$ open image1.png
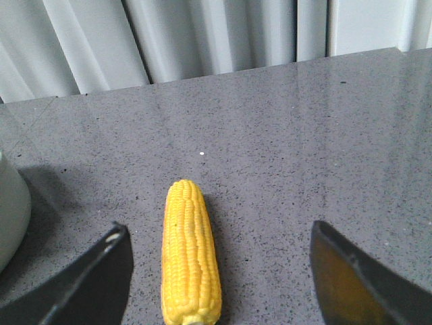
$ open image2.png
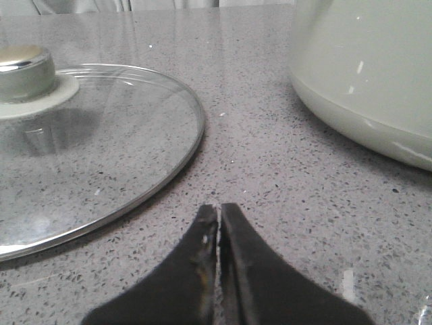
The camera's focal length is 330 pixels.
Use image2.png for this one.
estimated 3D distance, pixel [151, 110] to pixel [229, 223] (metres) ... 0.205
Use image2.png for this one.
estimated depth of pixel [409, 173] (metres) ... 0.207
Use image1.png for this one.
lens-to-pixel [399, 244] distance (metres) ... 0.309
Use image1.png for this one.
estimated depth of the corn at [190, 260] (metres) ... 0.277
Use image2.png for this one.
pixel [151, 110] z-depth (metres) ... 0.285
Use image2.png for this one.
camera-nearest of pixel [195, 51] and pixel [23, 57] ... pixel [23, 57]
